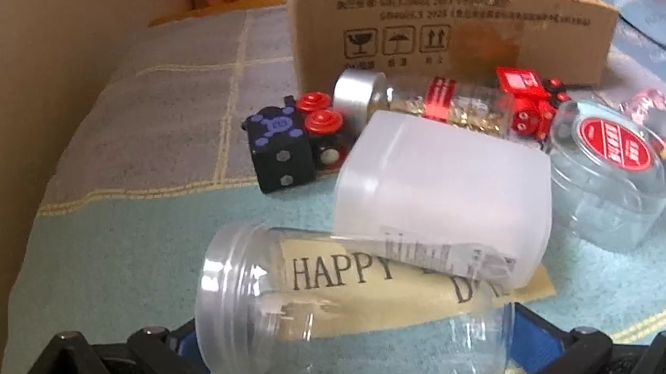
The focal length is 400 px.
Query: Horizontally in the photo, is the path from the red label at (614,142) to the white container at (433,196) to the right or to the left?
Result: left
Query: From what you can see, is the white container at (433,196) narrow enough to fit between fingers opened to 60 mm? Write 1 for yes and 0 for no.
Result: 0
